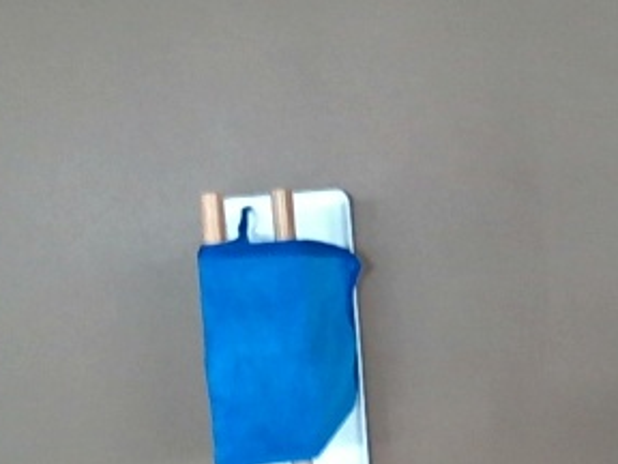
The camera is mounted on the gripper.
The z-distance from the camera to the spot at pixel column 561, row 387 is 62.9 centimeters.
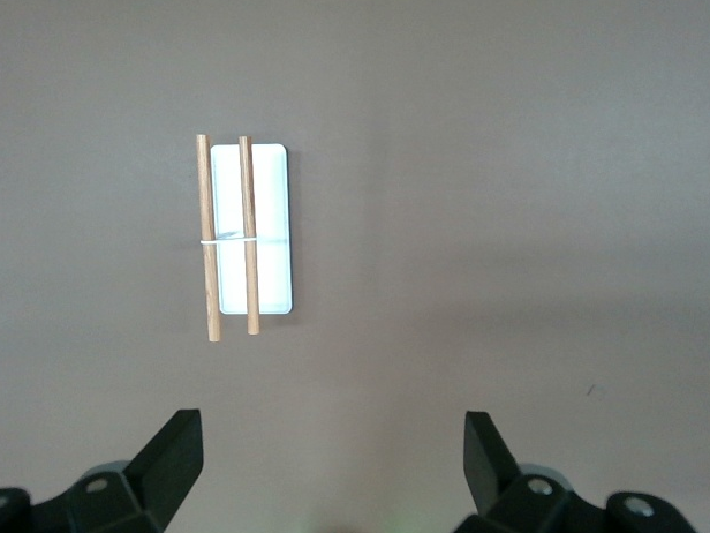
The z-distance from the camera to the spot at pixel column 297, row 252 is 64.5 centimeters.
